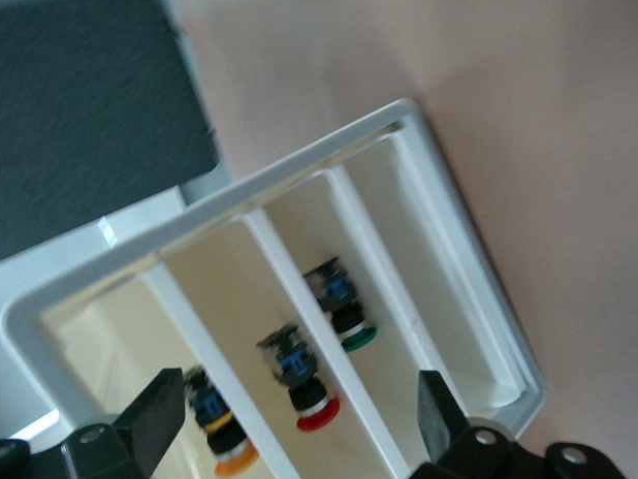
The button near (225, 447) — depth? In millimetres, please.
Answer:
280
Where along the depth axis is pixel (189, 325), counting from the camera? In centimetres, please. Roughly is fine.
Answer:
22
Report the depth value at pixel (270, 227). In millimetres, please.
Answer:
252
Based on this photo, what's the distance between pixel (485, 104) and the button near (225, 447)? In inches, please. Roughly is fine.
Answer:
12
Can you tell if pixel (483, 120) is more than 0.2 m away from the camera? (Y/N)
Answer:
Y.
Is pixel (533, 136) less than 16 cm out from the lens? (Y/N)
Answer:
N.
